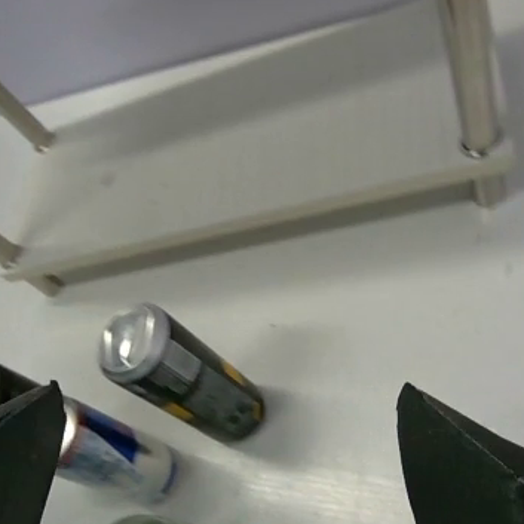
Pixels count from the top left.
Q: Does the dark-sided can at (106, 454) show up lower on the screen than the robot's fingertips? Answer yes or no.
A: Yes.
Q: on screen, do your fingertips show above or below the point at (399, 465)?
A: Above.
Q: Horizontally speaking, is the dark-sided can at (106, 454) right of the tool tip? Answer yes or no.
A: No.
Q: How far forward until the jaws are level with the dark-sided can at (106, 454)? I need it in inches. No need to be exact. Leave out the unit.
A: 4
